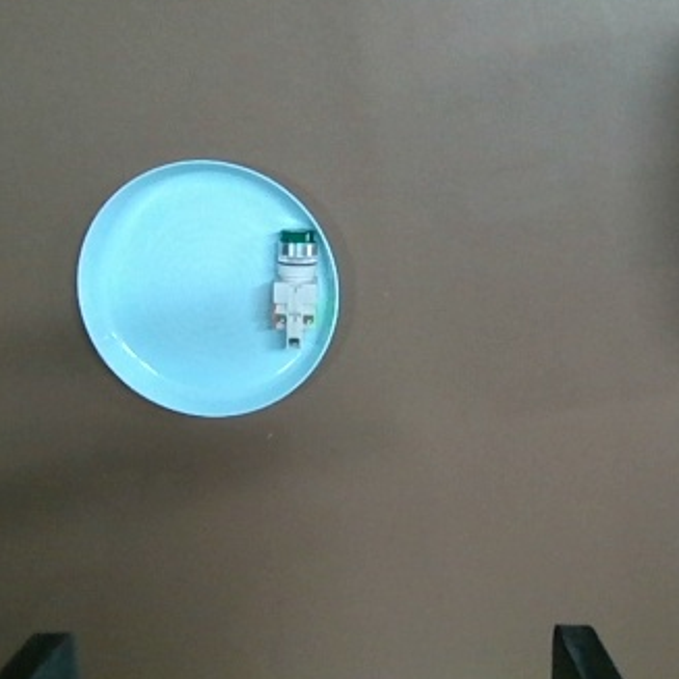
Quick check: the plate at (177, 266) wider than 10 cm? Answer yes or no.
Yes

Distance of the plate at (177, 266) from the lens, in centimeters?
57.8 cm

